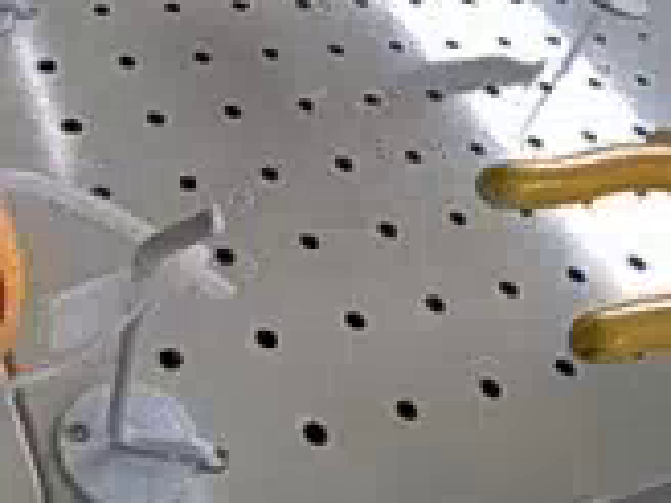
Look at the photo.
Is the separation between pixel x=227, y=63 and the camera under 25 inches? Yes.
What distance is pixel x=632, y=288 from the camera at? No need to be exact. The distance between the lens and pixel x=632, y=288 is 13 inches.
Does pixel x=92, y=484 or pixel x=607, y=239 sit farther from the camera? Between pixel x=92, y=484 and pixel x=607, y=239, the object deeper in the scene is pixel x=607, y=239.
